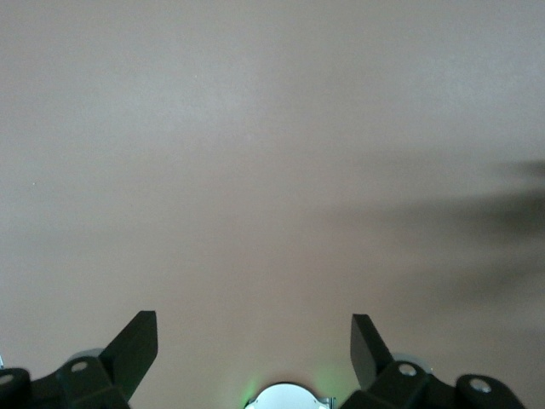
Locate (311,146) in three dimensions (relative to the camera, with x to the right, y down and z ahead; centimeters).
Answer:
(6.3, -10.7, 57.8)

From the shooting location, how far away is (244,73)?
55.7 cm

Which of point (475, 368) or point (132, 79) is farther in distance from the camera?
point (475, 368)

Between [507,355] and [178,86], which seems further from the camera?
[507,355]

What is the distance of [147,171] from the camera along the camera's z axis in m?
0.61

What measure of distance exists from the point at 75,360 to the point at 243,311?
56.9 cm

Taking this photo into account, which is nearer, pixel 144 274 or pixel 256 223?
pixel 256 223

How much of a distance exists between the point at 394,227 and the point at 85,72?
2.019ft

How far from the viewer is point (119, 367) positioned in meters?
0.12

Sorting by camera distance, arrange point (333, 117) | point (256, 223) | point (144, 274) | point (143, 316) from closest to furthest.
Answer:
point (143, 316) → point (333, 117) → point (256, 223) → point (144, 274)

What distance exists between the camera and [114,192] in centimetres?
62.3

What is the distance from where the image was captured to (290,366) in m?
0.69

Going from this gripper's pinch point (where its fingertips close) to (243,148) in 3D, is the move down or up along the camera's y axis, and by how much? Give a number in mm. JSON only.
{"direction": "up", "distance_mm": 168}

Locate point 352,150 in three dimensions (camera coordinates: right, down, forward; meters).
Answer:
(0.134, -0.101, 0.575)

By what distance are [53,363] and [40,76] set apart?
60.1 centimetres

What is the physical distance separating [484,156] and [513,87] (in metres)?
0.12

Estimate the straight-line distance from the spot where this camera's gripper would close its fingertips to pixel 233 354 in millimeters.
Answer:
581

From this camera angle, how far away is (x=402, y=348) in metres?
0.66

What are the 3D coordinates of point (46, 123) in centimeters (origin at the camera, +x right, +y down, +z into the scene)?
(-42.0, -15.6, 60.0)

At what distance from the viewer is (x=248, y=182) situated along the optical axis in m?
0.60

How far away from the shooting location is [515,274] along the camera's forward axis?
606mm

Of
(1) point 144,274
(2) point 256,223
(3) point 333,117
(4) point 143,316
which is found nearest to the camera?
(4) point 143,316

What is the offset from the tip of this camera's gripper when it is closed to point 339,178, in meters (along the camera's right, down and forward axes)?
(0.124, -0.115, 0.424)

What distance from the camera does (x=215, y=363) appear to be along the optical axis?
696mm

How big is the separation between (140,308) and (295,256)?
0.34m

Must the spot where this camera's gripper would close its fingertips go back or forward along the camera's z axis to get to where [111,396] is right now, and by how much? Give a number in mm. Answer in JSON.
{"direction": "back", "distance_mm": 76}

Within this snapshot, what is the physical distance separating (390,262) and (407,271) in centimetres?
3.7
